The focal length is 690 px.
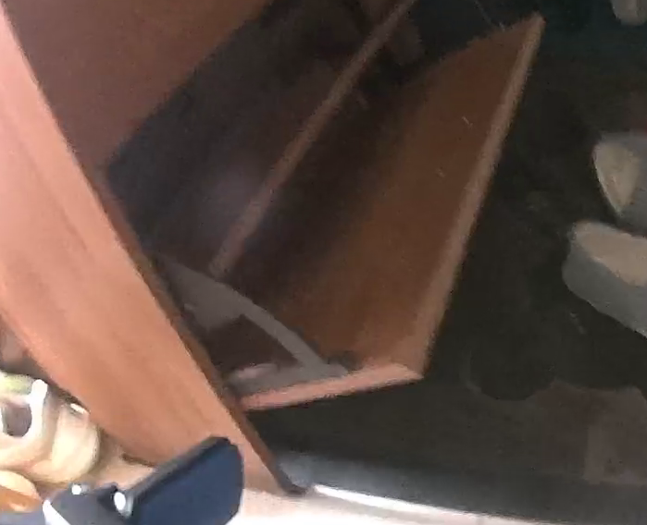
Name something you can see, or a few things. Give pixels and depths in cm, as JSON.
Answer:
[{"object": "cabinet", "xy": [360, 201], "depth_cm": 73.1}]

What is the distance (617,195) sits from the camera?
2.555 ft

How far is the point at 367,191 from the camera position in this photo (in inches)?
29.27

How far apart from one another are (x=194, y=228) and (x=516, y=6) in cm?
75.8

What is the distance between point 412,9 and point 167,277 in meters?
0.580

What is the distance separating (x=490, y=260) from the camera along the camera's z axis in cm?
84.0

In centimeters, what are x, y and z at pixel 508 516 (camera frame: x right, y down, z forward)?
(16.6, 23.7, 59.5)

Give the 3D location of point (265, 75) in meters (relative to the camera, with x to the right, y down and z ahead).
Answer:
(-0.077, -0.227, 0.826)

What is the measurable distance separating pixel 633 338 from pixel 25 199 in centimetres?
60.6

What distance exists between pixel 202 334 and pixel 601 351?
42.1 centimetres

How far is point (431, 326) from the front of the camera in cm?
49.5

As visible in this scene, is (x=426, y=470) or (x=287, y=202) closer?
(x=426, y=470)

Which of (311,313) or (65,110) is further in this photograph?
(311,313)

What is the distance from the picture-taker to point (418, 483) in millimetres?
649

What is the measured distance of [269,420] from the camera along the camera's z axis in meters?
0.761

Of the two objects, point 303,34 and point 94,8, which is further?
point 303,34

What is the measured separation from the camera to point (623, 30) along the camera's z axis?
3.392ft

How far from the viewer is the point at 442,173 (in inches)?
25.48
